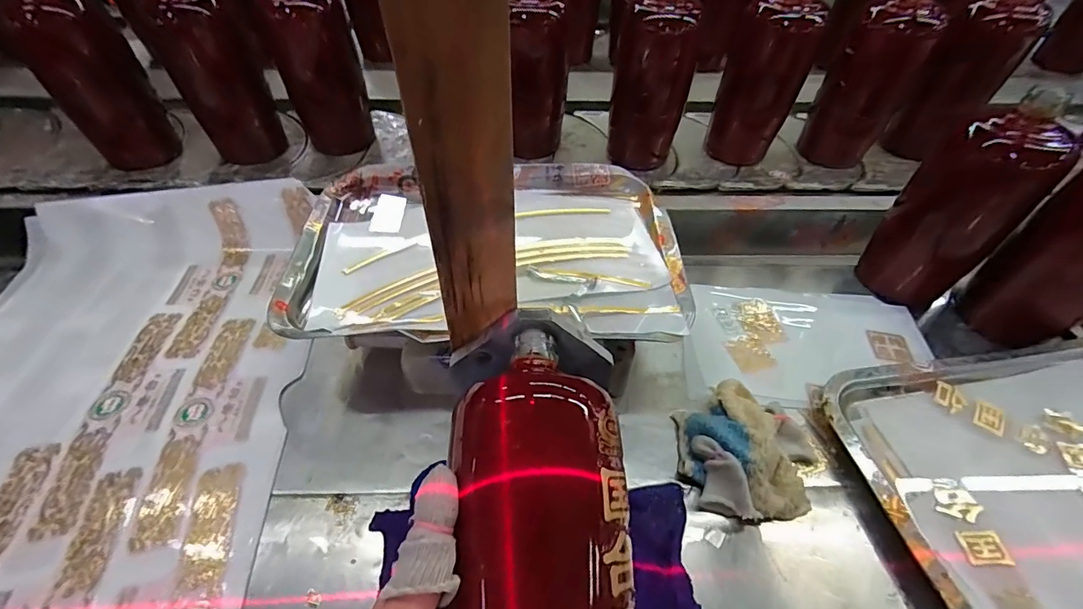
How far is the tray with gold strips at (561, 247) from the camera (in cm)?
37.7
